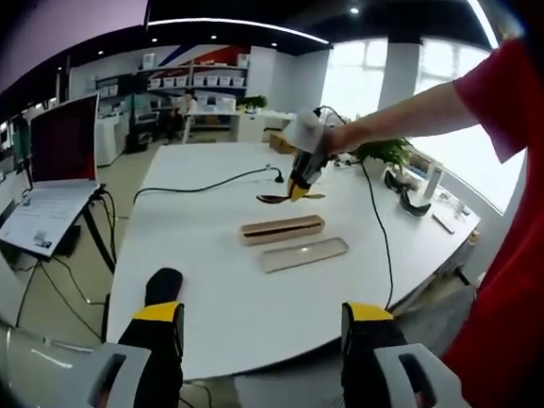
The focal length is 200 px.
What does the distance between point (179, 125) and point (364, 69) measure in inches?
165.28

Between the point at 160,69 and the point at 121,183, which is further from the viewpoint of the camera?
the point at 160,69

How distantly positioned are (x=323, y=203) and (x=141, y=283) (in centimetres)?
61.1

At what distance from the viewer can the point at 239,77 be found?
4.912m

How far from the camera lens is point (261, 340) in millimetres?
270

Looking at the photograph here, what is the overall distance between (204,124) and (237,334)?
5.356m

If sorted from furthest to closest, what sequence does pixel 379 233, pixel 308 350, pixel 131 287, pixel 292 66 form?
pixel 292 66
pixel 379 233
pixel 131 287
pixel 308 350

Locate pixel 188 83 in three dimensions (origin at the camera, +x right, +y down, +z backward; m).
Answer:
(-2.361, -3.456, -4.561)

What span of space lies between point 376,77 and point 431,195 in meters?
2.884

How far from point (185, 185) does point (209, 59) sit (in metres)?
5.817

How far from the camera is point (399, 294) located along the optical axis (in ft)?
1.225

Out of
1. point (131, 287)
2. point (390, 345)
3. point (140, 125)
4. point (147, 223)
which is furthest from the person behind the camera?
point (140, 125)

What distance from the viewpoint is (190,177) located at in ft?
2.402

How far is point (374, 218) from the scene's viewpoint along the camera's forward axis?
26.37 inches

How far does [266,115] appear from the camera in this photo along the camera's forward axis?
3132 millimetres

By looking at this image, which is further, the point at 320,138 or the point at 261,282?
the point at 261,282

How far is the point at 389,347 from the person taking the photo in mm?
57

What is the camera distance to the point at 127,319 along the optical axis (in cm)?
23.8

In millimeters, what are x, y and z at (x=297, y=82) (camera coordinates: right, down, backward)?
(759, -3658, -5170)

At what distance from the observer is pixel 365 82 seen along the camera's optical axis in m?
2.968

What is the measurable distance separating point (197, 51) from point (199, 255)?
631.2 centimetres

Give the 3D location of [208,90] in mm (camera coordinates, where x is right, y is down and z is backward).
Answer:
(-1782, -3238, -4835)

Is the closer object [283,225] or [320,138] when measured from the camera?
[320,138]
